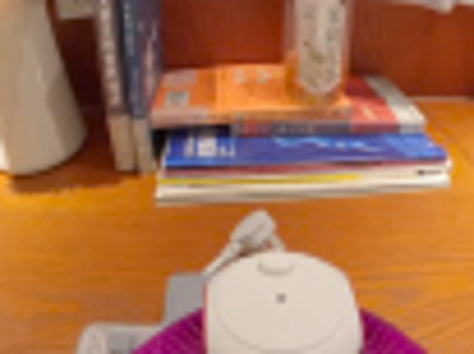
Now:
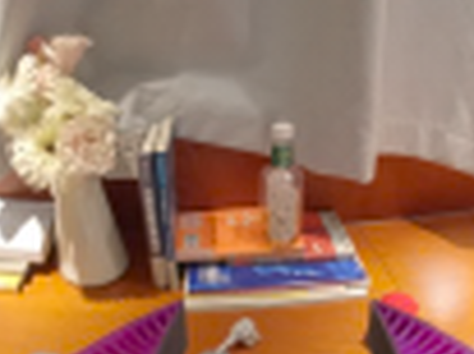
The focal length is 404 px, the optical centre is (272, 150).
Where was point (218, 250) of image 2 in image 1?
[217, 109]
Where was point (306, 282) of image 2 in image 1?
[355, 159]
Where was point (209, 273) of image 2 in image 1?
[202, 144]
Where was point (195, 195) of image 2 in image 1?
[189, 46]
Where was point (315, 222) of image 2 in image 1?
[360, 86]
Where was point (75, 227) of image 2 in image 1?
[4, 79]
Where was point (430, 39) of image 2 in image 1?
out of view
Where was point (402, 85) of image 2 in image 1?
out of view
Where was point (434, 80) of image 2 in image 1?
out of view
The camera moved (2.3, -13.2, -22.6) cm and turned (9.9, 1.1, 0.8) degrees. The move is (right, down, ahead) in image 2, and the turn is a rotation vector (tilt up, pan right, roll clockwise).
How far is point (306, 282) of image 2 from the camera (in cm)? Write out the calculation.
Same point in image 1: (355, 159)
Lens distortion: too large to triangulate
Depth by eye ≈ 60.7 cm
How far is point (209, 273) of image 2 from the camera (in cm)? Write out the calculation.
Same point in image 1: (202, 144)
Lens distortion: too large to triangulate
Depth by eye ≈ 61.7 cm
